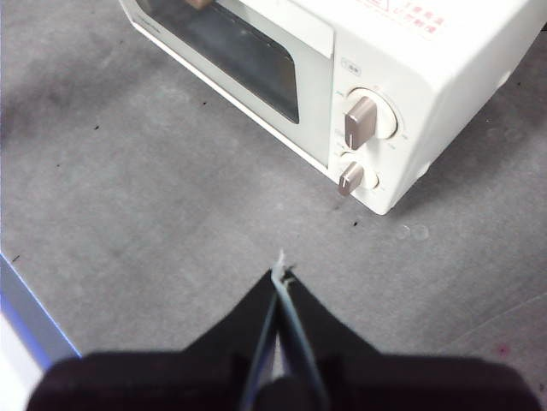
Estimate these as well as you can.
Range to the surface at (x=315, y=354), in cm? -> 7.9 centimetres
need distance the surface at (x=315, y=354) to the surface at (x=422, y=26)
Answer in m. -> 0.172 metres
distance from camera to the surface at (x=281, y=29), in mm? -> 243 millimetres
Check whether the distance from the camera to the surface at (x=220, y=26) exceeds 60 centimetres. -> no
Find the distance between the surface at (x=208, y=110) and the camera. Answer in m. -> 0.435 metres
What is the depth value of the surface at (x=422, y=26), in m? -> 0.189 metres
